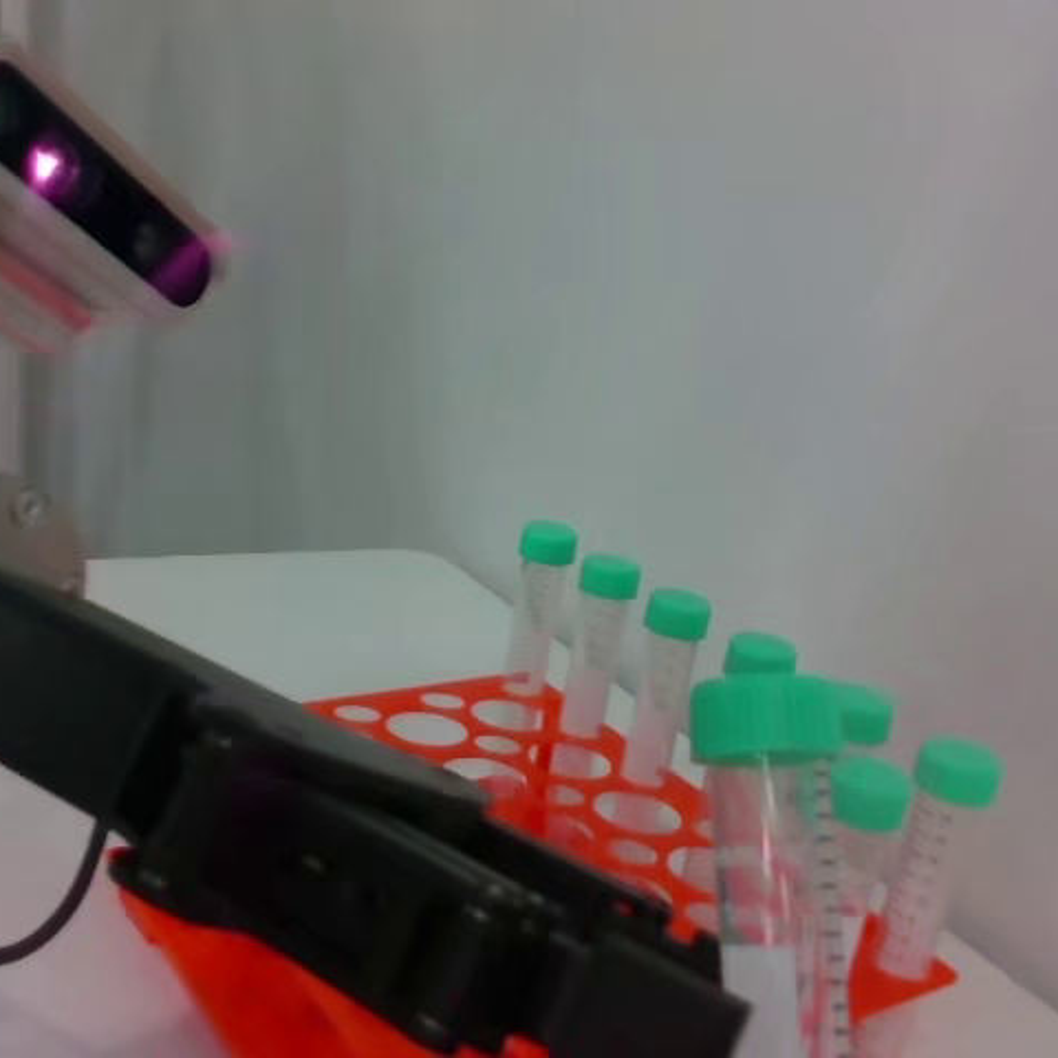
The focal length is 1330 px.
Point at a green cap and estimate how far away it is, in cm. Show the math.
Position in the image: (959, 770)
Edges: (951, 804), (966, 741)
Span in pixels = √((966 - 951)² + (804 - 741)²) = 65 px
Physical span ≈ 1.8 cm
Distance = focal length × physical span / span in pixels = 1330 × 1.8 / 65 = 36.8 cm
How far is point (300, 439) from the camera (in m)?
0.921
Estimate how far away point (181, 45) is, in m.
1.050
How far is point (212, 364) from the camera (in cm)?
102.8
